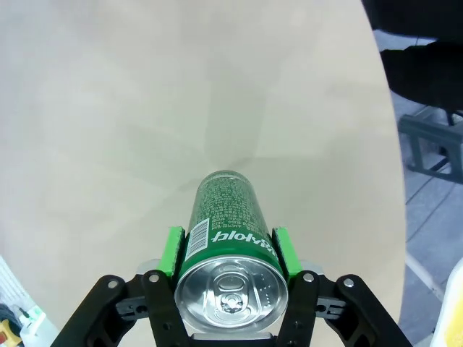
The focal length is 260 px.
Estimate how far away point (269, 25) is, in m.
0.220
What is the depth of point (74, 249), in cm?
28.6
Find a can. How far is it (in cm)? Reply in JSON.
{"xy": [232, 288], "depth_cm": 10.4}
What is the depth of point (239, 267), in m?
0.103
